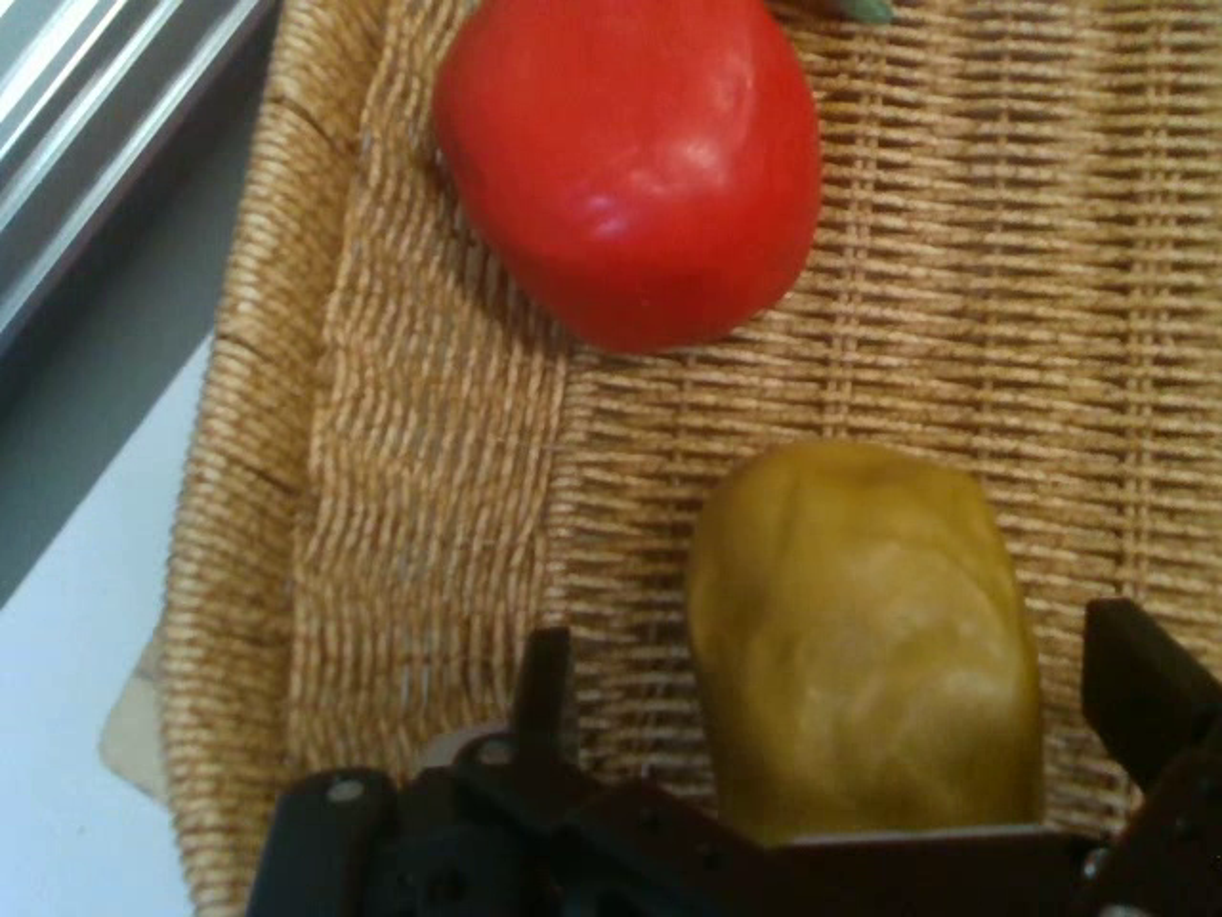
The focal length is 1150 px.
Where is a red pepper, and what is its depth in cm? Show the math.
Pixel: (631, 161)
Endpoints: (451, 176), (818, 176)
Span in pixels = 818 - 451 = 367 px
True span ≈ 6.7 cm
Depth = focal length × true span / span in pixels = 1150 × 6.7 / 367 = 21.0 cm
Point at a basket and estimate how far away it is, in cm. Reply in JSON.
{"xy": [384, 497], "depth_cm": 22.4}
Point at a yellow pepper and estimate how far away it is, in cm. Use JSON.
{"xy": [863, 640], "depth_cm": 18.4}
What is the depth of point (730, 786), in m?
0.192
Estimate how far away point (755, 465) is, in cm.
21.1
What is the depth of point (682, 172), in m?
0.195
